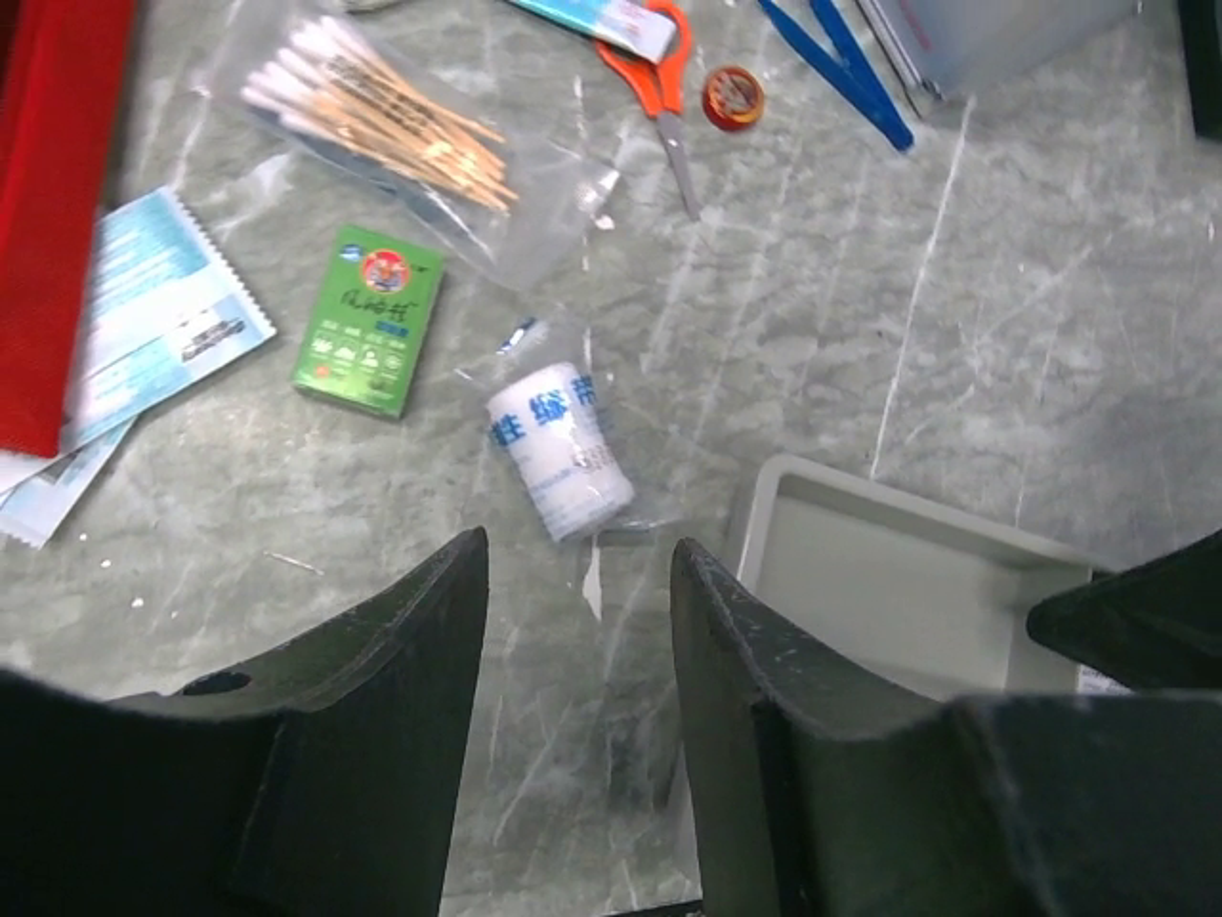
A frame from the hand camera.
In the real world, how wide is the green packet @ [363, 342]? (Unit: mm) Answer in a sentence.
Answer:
The physical width of the green packet @ [363, 342] comes out to 35 millimetres.
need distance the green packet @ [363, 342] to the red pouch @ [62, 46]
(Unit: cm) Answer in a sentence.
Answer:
In the real scene, the green packet @ [363, 342] and the red pouch @ [62, 46] are separated by 12.1 centimetres, point to point.
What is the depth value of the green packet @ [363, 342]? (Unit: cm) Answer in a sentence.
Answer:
The range from the camera to the green packet @ [363, 342] is 24.5 centimetres.
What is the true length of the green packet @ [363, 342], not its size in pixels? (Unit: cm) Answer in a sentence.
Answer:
Based on the photo, the length of the green packet @ [363, 342] is estimated at 5.8 centimetres.
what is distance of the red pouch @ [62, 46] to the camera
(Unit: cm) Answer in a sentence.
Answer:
From the viewpoint of this photo, the red pouch @ [62, 46] is 22.2 centimetres away.
